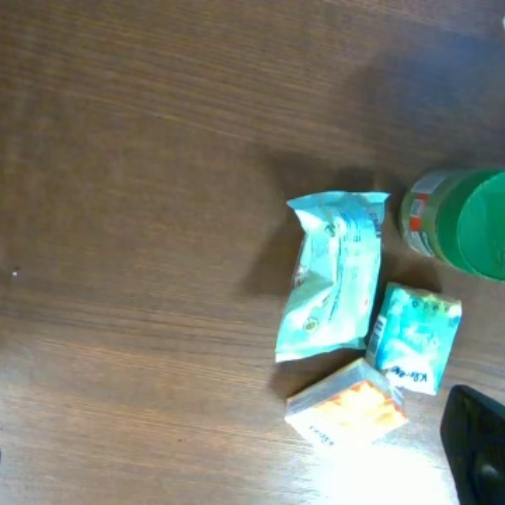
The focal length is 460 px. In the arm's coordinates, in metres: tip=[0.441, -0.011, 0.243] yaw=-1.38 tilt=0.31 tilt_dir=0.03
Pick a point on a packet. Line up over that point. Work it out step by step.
Packet: pixel (324, 327)
Where the gripper would land: (204, 248)
Offset right in the picture ≈ 0.083 m
Offset up in the picture ≈ -0.050 m
Picture right, in the arm's axes = (cos(yaw), sin(yaw)) = (cos(-1.38), sin(-1.38)) = (0.190, -0.982)
Picture up, in the arm's axes = (-sin(yaw), cos(yaw)) = (0.982, 0.190)
Move = offset right × picture right + offset up × picture up = 0.083 × (0.190, -0.982) + (-0.050) × (0.982, 0.190) = (-0.033, -0.091) m
New position = tip + move = (0.441, -0.011) + (-0.033, -0.091) = (0.408, -0.102) m
Distance to move = √((-0.033)² + (-0.091)²) = 0.097 m
Lined up already (within 0.02 m)? 0.097 ≥ 0.02, so no
